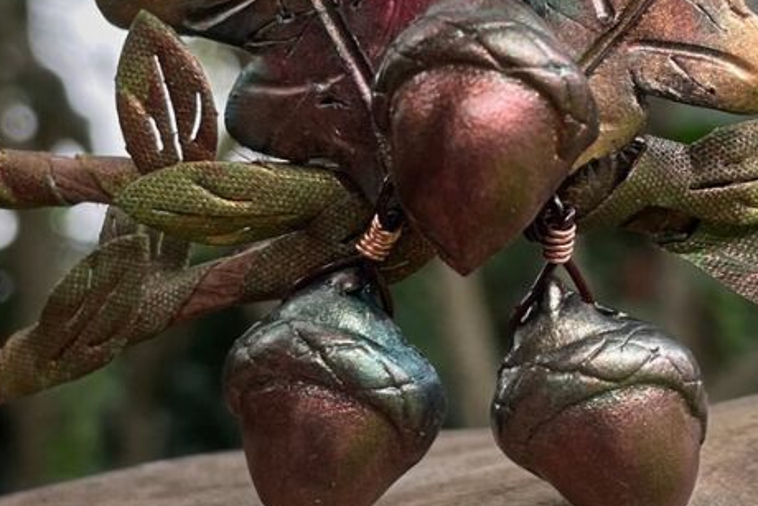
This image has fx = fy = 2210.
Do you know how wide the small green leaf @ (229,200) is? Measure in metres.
Approximately 0.007 m.
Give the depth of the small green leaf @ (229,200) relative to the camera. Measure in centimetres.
It's 20.8 cm away.
